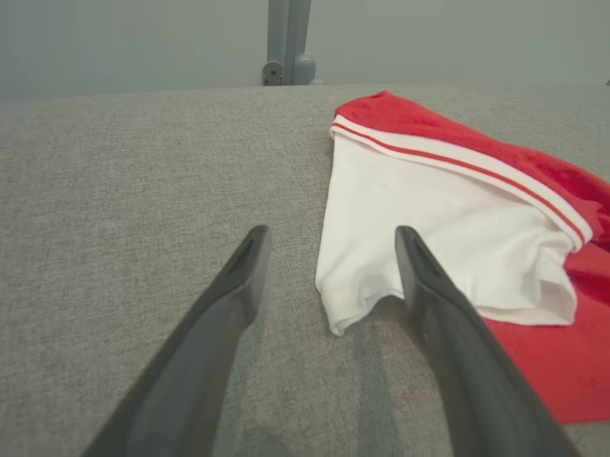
### Depth reading at the spot at pixel (89, 166) (inches)? Digits only.
6.8

### please estimate depth for the plain metal post at (286, 37)
Use inches. Digits only.
19.4

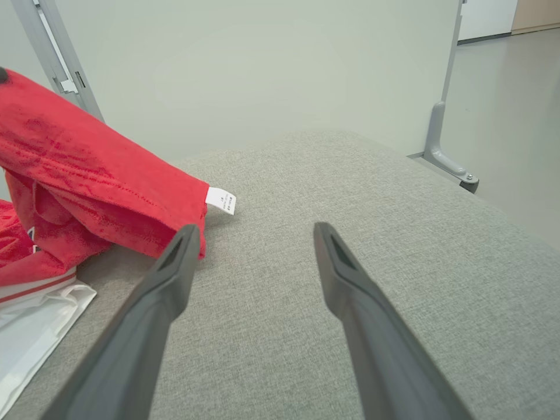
### Depth reading at the garment at (65, 163) (inches)? Digits only.
7.1

### please estimate depth for the spot at pixel (551, 24)
Use inches. Digits only.
133.9

